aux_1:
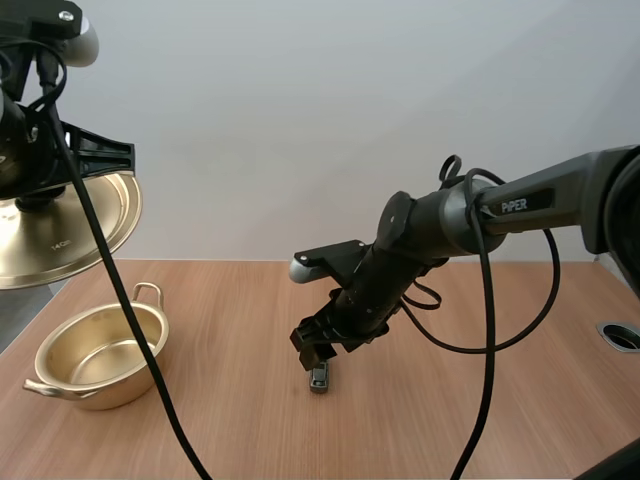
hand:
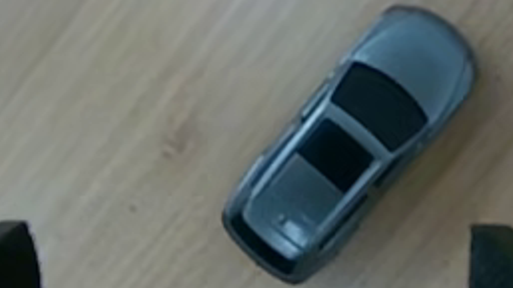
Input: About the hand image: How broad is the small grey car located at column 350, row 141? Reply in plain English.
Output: About 2 centimetres, judging by the image.
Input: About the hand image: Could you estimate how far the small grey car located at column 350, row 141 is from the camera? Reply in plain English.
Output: I'd estimate 16 centimetres.
